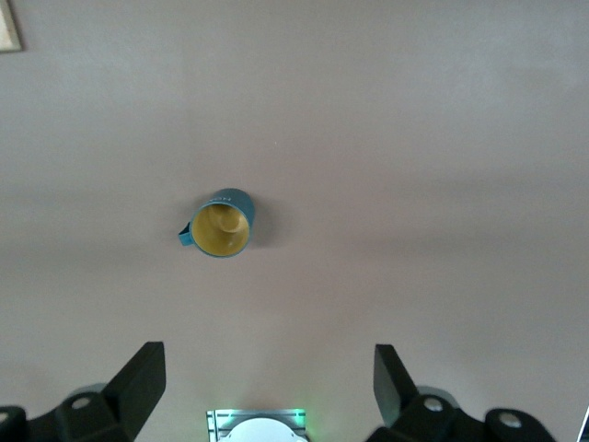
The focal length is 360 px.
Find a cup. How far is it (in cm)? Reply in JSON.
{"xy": [221, 236], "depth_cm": 56.8}
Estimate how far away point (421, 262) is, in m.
0.612
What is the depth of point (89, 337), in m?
0.651
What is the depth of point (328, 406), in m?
0.712
